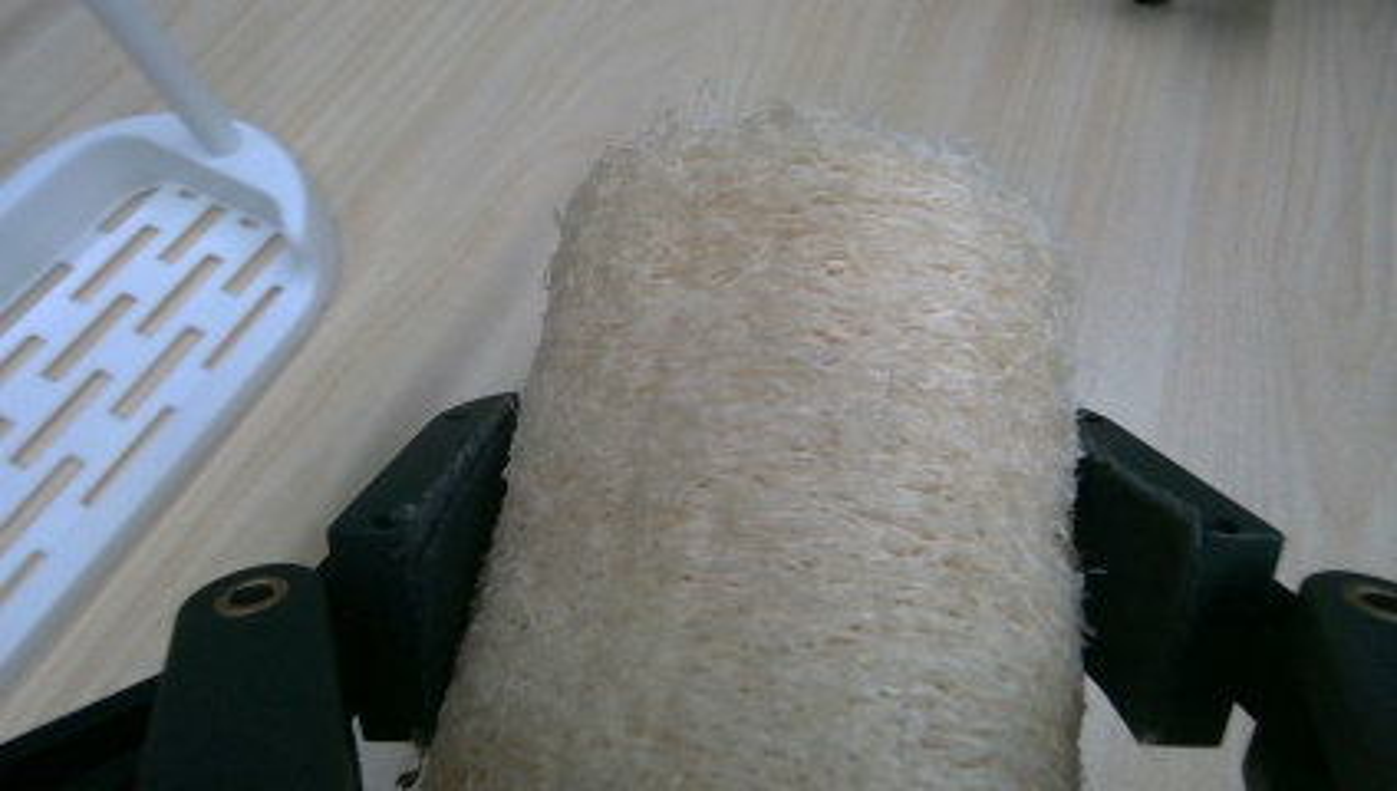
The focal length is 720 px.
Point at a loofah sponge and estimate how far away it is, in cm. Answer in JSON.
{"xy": [779, 617], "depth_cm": 5.5}
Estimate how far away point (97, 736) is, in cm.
5.8
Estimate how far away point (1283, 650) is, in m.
0.06
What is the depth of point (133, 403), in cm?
14.1
